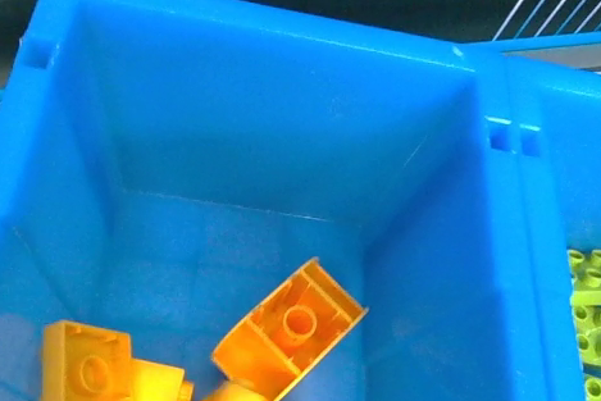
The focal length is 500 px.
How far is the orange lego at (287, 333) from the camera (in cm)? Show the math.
Physical size ≈ 3.1 cm
Edges: (259, 305), (317, 363)
Size in pixels = √((317 - 259)² + (363 - 305)²) = 82 px
Distance = focal length × physical size / size in pixels = 500 × 3.1 / 82 = 18.9 cm
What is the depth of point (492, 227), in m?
0.14
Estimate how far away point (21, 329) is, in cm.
14.7
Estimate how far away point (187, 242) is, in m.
0.24
